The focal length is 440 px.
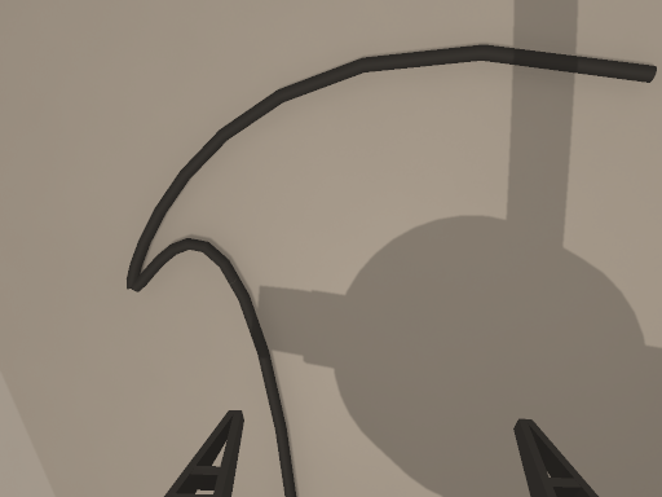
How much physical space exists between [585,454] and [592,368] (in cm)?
2.9

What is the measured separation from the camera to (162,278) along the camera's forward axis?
16.1 cm

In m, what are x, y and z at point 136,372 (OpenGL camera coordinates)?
(-0.075, -0.048, -0.171)

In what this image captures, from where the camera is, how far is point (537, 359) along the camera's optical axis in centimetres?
13.7

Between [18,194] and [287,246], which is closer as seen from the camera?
[287,246]

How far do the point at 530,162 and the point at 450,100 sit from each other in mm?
29

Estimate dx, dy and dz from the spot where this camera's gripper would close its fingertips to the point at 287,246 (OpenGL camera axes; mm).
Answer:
(-26, 43, -39)

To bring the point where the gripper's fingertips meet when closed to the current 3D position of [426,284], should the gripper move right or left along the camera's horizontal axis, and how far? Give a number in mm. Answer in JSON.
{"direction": "right", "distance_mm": 18}

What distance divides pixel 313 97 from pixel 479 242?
68 millimetres

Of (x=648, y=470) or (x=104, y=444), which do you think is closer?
(x=648, y=470)

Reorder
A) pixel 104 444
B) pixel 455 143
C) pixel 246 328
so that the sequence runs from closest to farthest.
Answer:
pixel 455 143 → pixel 246 328 → pixel 104 444

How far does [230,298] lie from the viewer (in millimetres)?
156

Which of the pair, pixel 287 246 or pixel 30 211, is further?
pixel 30 211

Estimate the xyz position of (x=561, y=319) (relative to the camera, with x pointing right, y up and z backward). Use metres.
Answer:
(0.070, -0.021, -0.133)

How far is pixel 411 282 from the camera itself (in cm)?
14.1

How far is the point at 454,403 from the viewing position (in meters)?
0.145

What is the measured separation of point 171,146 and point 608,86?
0.134m

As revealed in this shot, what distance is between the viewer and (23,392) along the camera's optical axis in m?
0.185

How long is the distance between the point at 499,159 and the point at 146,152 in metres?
0.116

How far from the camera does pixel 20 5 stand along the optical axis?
155mm

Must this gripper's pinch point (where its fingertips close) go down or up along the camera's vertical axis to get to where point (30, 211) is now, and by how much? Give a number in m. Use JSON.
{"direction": "up", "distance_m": 0.056}

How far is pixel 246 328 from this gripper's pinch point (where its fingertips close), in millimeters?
65

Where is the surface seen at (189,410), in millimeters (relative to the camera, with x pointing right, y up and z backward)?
(-54, -62, -169)

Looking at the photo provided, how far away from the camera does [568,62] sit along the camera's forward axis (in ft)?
0.386

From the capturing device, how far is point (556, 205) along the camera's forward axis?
128mm

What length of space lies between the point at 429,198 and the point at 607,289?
57mm

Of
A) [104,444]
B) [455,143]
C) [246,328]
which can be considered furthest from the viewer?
[104,444]
